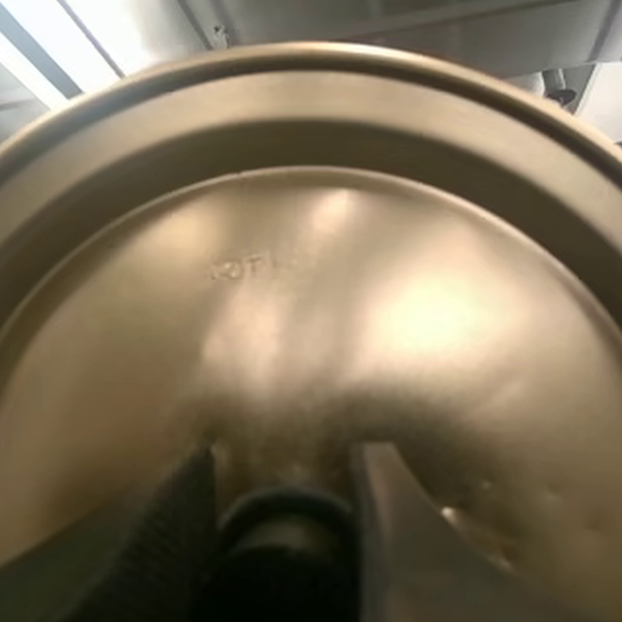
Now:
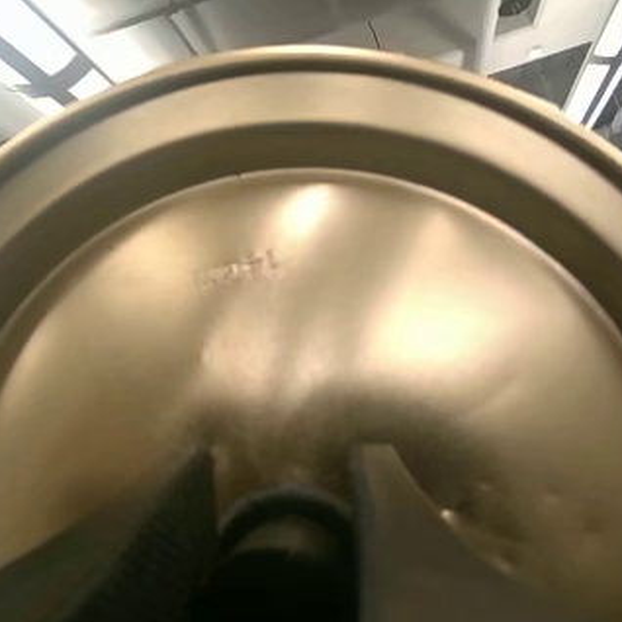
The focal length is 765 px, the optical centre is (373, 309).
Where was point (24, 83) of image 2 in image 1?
hidden
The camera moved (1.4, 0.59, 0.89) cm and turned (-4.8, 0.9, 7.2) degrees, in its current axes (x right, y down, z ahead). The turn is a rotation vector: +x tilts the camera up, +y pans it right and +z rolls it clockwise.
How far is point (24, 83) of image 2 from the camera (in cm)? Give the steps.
Match in image 1: hidden, so can't triangulate
Depth by eye ≈ 215.8 cm
